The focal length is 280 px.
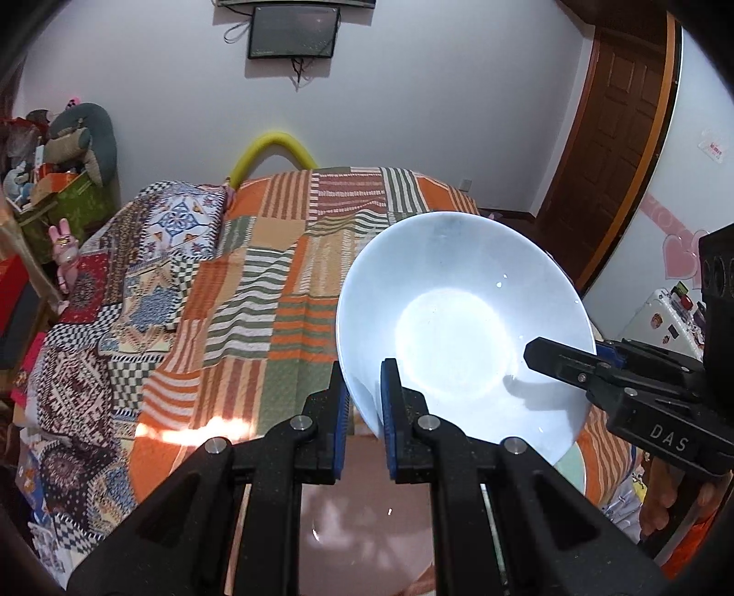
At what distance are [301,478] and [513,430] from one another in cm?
11.8

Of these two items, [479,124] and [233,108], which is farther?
[479,124]

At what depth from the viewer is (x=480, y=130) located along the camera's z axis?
1496mm

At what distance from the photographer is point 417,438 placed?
73 millimetres

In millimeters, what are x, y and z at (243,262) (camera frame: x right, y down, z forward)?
(-243, -65, 510)

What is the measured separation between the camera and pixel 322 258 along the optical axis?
0.491m

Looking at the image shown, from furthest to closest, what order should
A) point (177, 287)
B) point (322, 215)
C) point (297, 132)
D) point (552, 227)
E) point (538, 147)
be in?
point (552, 227) → point (538, 147) → point (297, 132) → point (322, 215) → point (177, 287)

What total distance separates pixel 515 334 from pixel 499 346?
13 mm

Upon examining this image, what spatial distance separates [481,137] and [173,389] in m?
1.988

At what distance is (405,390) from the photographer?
3.72 inches

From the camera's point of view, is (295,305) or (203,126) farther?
(203,126)

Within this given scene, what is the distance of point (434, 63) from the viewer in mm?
1112

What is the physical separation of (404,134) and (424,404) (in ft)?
5.396

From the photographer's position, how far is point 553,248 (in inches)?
77.30

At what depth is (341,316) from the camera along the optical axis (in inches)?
4.54

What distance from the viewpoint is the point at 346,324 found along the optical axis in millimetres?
117

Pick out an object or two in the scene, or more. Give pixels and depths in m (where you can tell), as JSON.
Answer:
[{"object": "patterned pillow", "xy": [179, 220], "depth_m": 0.541}, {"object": "large pale blue bowl", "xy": [464, 321], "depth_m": 0.165}, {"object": "brown door", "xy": [615, 137]}, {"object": "pink plate", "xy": [362, 518], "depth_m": 0.207}, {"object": "striped patchwork quilt", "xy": [275, 284], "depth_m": 0.440}]

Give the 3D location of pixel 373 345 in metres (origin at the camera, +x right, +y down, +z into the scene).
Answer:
(0.003, 0.024, 0.134)
